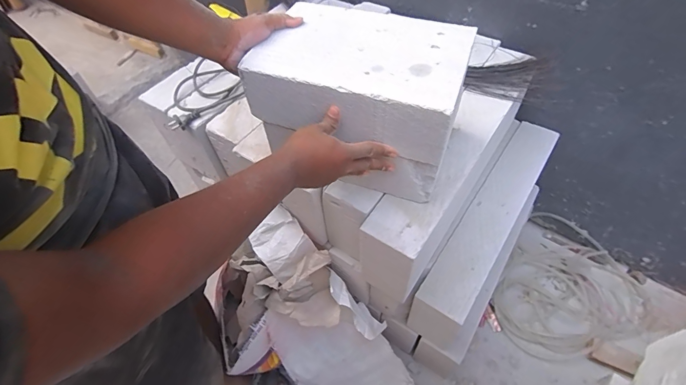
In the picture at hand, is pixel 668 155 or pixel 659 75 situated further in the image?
pixel 668 155

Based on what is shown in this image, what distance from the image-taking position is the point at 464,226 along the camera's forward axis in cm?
76.8

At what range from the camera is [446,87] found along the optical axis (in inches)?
17.35

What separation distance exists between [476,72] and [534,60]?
0.134 metres

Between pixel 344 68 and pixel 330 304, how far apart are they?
0.486 m

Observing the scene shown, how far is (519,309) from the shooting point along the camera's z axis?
3.353ft

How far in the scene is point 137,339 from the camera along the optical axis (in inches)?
15.42

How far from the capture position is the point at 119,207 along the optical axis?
0.406 metres

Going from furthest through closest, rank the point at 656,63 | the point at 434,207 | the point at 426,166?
the point at 656,63, the point at 434,207, the point at 426,166

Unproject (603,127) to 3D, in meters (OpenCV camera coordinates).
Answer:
(0.614, -0.153, 0.833)

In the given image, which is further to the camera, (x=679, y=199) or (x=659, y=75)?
(x=679, y=199)

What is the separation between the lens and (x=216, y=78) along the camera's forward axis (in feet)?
2.698

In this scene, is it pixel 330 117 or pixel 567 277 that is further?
pixel 567 277

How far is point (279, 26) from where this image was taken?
535 millimetres

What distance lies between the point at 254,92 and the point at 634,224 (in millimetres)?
1034

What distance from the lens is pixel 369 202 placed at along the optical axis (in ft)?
1.928

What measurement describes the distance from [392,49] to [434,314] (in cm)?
49.3

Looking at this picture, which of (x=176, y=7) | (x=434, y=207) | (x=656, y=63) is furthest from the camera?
(x=656, y=63)

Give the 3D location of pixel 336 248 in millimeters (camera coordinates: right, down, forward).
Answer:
(-14, 119, 752)

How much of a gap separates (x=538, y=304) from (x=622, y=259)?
28.7 cm

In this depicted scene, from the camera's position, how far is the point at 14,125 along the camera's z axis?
22.1cm

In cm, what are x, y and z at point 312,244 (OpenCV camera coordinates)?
(-6.5, 11.0, 74.1)

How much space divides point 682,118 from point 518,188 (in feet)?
1.097
